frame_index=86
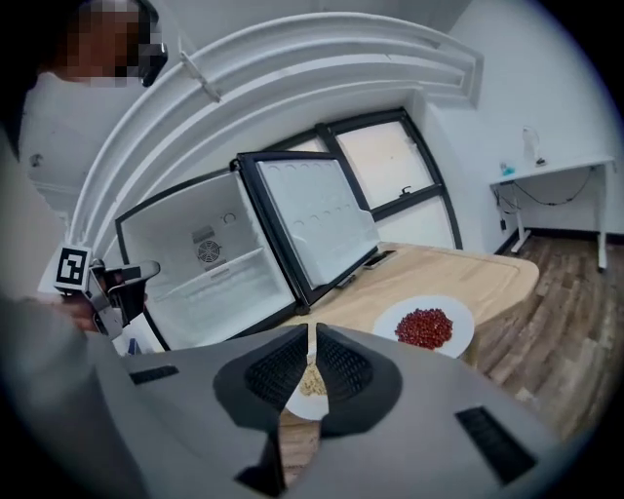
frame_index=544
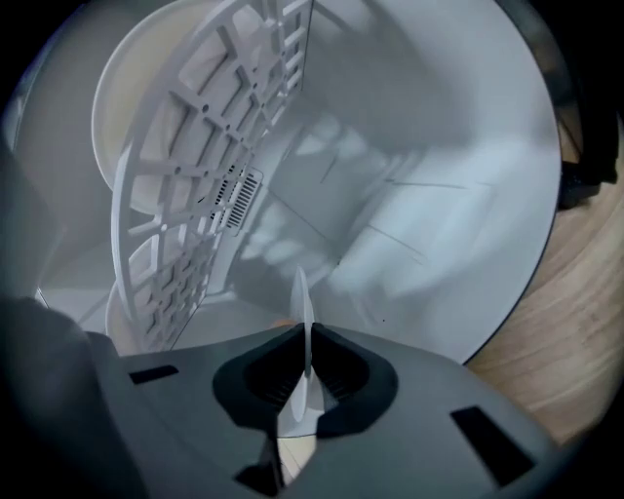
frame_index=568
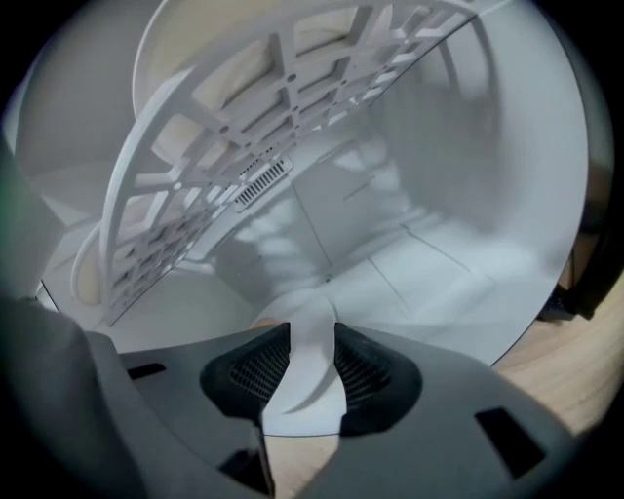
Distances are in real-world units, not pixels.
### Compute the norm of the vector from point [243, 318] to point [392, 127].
37.7 centimetres

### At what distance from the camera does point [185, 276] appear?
19.4 centimetres

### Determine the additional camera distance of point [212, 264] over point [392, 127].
10.5 centimetres

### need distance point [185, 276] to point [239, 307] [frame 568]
11.4 centimetres

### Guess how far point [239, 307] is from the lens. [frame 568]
25.8 centimetres

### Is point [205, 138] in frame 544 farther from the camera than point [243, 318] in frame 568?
No

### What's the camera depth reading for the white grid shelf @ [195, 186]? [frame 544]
8.6 centimetres

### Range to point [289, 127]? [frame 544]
16.3 centimetres

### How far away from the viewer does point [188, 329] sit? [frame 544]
16.6 centimetres

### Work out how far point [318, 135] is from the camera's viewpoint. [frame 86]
104.1 centimetres

